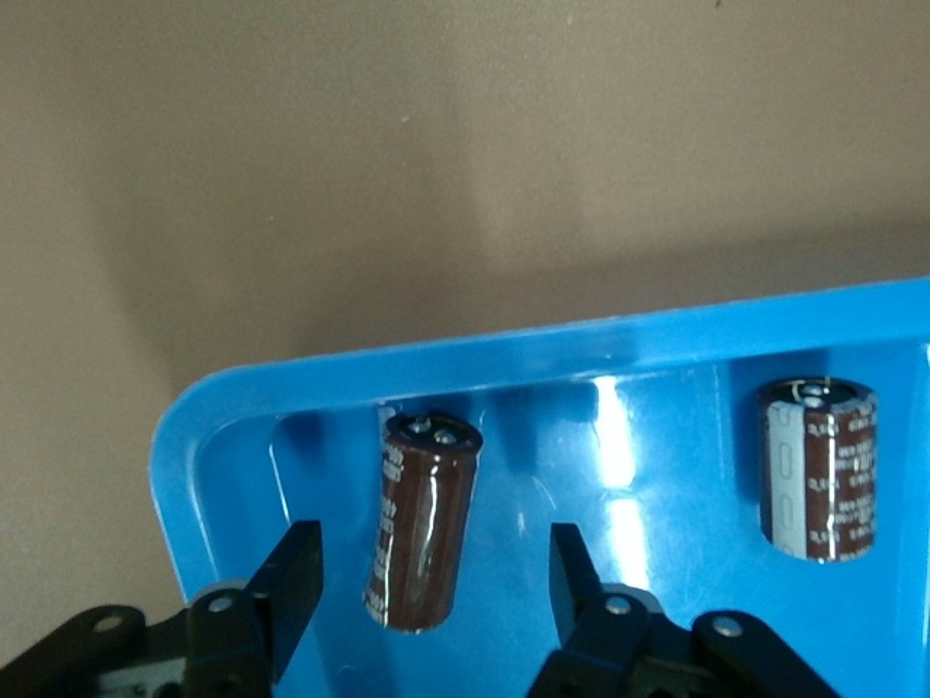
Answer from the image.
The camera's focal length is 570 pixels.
Question: teleop here, will the dark brown cylindrical capacitor at (430, 450) fit between the pads at 1 centimetre open?
Answer: No

